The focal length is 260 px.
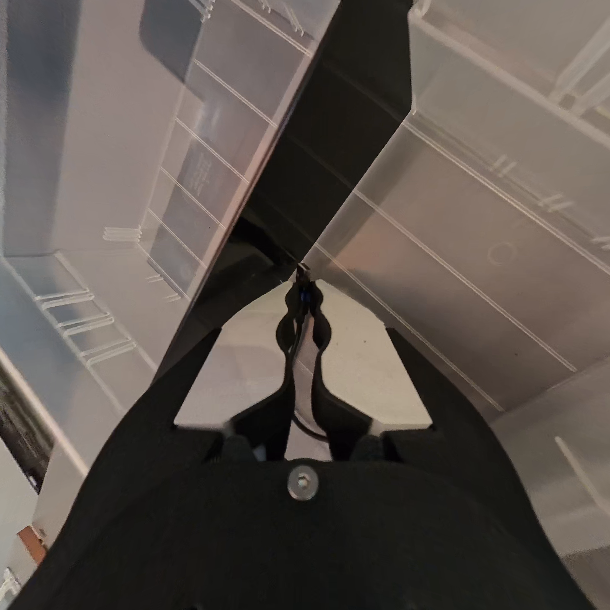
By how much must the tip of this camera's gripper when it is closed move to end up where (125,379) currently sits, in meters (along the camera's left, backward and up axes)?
(0.104, -0.006, -0.054)

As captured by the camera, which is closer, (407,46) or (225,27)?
(407,46)

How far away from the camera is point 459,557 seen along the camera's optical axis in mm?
40

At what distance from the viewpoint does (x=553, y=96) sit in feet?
0.205

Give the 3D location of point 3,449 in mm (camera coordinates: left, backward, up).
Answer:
(3847, -3260, -1839)

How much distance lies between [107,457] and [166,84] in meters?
0.217

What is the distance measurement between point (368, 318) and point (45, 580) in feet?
0.314

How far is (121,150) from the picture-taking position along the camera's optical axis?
0.551ft

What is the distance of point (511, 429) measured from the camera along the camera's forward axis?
0.399 feet

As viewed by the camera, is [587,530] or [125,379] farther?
[125,379]

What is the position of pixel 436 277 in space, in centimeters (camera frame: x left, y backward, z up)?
(-6.5, -12.6, 1.4)

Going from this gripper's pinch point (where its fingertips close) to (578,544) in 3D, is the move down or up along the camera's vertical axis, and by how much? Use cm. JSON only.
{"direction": "down", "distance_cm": 8.8}

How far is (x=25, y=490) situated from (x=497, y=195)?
16.871ft

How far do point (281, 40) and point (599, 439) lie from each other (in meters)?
0.220

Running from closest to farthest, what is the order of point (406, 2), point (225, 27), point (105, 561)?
point (105, 561) → point (406, 2) → point (225, 27)

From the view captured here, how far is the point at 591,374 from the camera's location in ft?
0.355

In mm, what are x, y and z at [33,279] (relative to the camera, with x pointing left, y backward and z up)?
(168, -158, 16)

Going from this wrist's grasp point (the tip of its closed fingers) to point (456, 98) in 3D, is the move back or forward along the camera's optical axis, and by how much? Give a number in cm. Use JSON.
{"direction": "back", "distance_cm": 5.4}

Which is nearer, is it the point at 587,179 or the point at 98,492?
the point at 98,492

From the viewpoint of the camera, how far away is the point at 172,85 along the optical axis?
167 millimetres

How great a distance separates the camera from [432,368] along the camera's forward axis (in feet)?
0.255

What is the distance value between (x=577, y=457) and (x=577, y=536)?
24 millimetres

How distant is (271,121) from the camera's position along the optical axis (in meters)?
0.144

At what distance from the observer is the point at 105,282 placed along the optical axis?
18.2cm

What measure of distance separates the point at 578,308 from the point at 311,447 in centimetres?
16.3

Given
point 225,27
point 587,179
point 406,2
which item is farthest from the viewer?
point 225,27

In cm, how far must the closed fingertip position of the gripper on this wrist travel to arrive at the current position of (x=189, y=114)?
13.8
